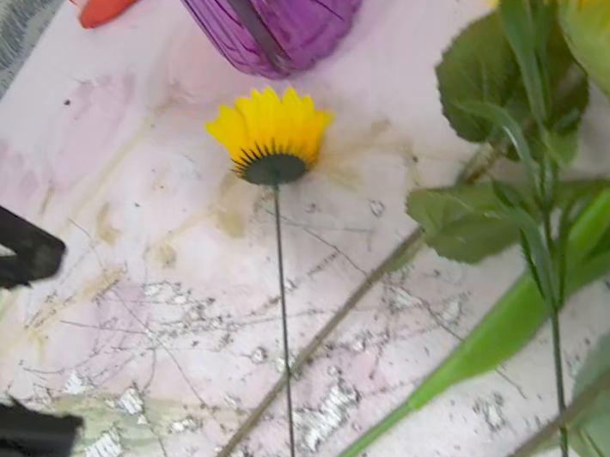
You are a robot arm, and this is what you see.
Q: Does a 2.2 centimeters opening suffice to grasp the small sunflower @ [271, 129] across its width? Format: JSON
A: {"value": false}
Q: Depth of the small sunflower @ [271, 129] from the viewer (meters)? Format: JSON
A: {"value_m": 0.303}
